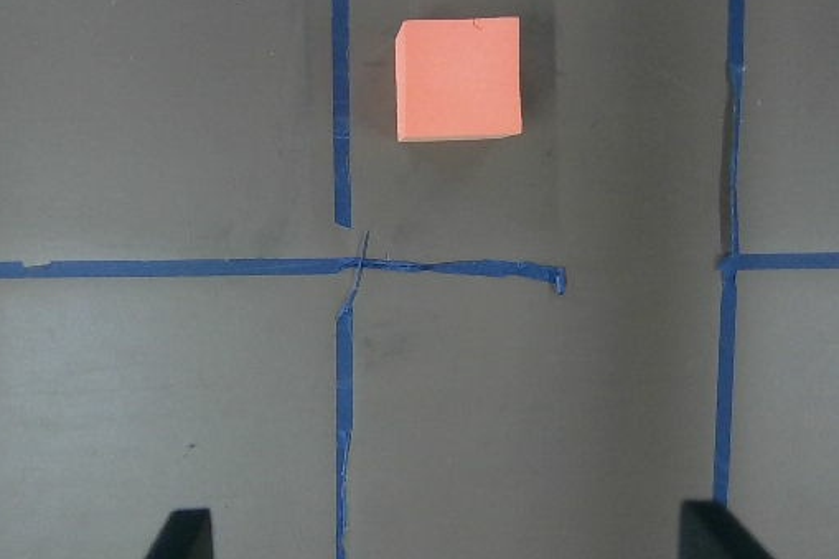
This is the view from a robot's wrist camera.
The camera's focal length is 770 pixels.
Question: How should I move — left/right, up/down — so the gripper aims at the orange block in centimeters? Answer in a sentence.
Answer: Translate 2.3cm to the right and 12.7cm up.

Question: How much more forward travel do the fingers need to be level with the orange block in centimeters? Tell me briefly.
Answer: Around 25.2cm forward.

